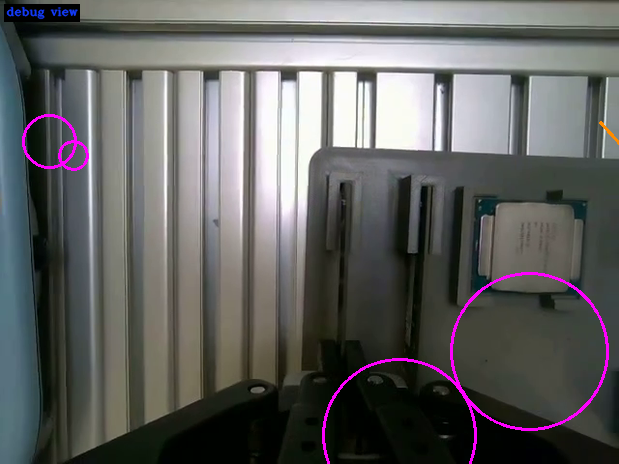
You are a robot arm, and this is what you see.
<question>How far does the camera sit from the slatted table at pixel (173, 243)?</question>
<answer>Roughly 20.3 cm.</answer>
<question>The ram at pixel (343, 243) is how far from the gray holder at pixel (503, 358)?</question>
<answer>Estimated: 10.2 cm.</answer>
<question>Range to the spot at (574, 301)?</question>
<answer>Estimated at 17.7 cm.</answer>
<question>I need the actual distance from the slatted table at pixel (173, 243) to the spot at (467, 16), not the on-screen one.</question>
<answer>Roughly 19.2 cm.</answer>
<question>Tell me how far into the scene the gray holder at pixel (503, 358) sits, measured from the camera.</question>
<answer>Looks like 19.0 cm.</answer>
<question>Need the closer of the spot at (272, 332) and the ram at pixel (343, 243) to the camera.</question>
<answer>That's the ram at pixel (343, 243).</answer>
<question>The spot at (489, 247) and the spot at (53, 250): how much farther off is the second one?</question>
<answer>Depth difference is 2.6 cm.</answer>
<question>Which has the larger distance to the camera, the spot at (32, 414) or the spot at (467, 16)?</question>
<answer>The spot at (467, 16), it's more distant.</answer>
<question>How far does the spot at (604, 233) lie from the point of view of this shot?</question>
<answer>It's 18.7 cm away.</answer>
